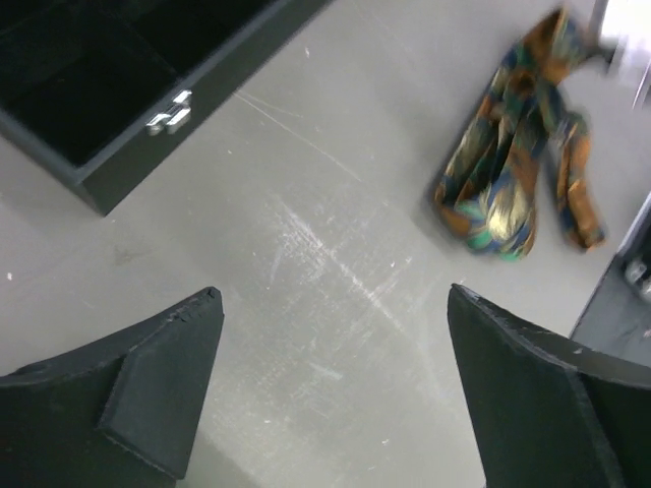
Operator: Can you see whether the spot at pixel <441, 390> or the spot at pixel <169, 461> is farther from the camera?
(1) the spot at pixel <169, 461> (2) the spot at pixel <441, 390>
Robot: (2)
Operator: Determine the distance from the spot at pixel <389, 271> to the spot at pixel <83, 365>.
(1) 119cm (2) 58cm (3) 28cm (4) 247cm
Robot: (3)
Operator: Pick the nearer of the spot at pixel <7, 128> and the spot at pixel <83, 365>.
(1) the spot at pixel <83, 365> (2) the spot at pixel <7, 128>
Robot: (1)
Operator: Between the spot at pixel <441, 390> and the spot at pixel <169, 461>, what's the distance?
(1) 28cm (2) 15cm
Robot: (1)
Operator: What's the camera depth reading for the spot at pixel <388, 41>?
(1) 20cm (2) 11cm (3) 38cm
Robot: (3)
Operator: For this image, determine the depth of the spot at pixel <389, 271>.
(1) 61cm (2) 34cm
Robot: (2)
